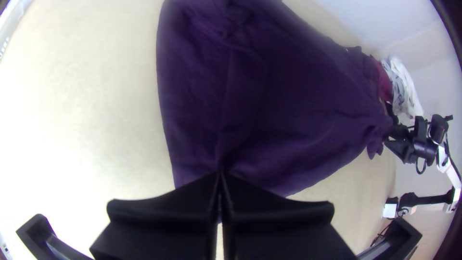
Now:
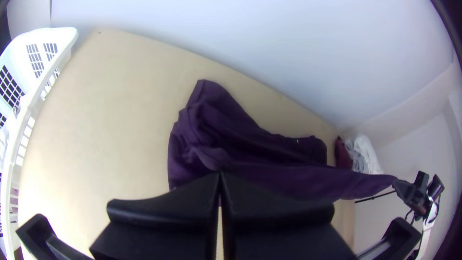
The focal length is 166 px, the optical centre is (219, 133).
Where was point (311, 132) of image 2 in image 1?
[351, 43]
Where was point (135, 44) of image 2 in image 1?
out of view
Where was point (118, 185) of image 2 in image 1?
[90, 160]
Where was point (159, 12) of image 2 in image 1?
out of view
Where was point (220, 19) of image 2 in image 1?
out of view
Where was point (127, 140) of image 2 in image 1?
[94, 65]
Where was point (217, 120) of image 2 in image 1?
[253, 6]
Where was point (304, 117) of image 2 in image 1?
[339, 27]
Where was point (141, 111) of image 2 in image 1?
[117, 16]
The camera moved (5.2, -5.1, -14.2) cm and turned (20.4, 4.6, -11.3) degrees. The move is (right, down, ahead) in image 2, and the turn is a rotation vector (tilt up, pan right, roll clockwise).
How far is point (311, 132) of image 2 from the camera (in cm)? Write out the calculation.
Same point in image 1: (351, 43)
Lens distortion: too large to triangulate
Depth ≈ 56.4 cm
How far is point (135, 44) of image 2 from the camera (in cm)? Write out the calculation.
Same point in image 1: out of view, so can't triangulate
Depth ≈ 33.3 cm
